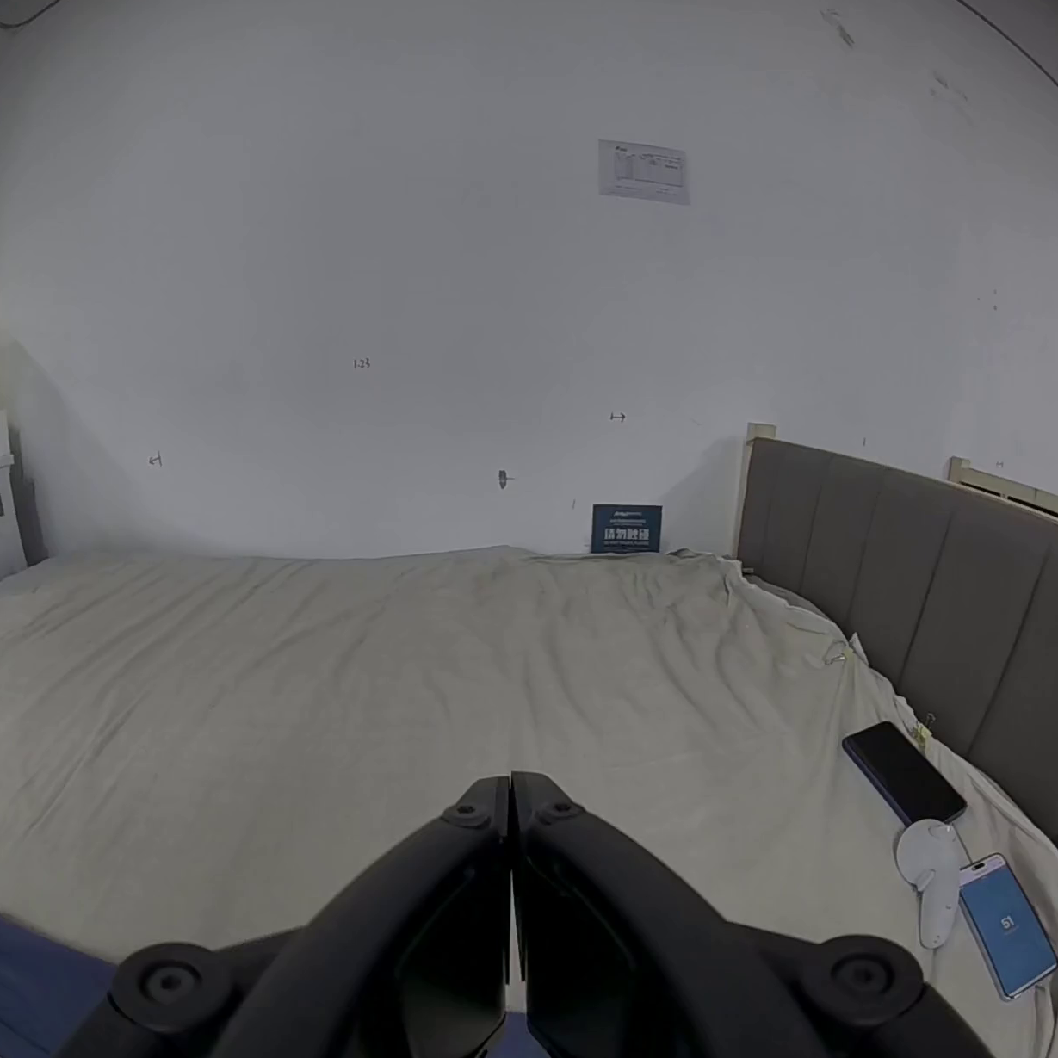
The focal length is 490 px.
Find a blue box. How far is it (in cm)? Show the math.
Location: (618, 527)
Edge pixels: (592, 529), (660, 529)
Span in pixels = 660 − 592 = 68 px
Actual span ≈ 17.7 cm
Distance from the camera = focal length × actual span / span in pixels = 490 × 17.7 / 68 = 127.5 cm
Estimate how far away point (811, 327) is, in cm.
103.6
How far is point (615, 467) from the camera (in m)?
1.161
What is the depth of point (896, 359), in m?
1.052
